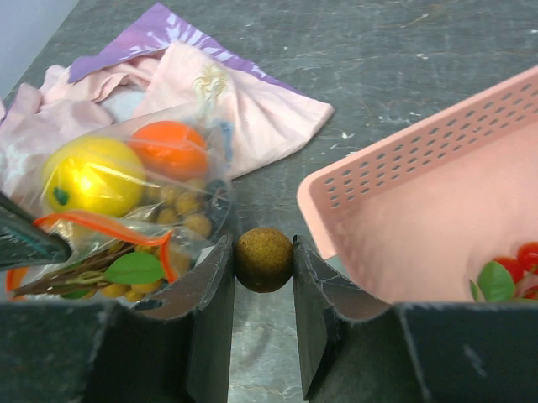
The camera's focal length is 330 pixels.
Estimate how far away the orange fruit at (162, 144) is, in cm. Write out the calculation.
Real span ≈ 7.3 cm
Edges: (134, 133), (207, 162)
Span in pixels = sqrt((207 - 134)^2 + (162 - 133)^2) = 79 px
Distance from the camera = focal length * real span / span in pixels = 330 * 7.3 / 79 = 30.5 cm
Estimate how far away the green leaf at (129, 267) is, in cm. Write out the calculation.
Real span ≈ 3.9 cm
Edges: (107, 269), (161, 266)
Span in pixels = sqrt((161 - 107)^2 + (269 - 266)^2) = 54 px
Distance from the camera = focal length * real span / span in pixels = 330 * 3.9 / 54 = 23.8 cm
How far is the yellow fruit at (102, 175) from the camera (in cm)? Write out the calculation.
Real span ≈ 8.0 cm
Edges: (42, 171), (143, 178)
Span in pixels = sqrt((143 - 42)^2 + (178 - 171)^2) = 101 px
Distance from the camera = focal length * real span / span in pixels = 330 * 8.0 / 101 = 26.1 cm
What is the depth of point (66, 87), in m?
0.463
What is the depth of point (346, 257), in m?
0.300
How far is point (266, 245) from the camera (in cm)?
13.1
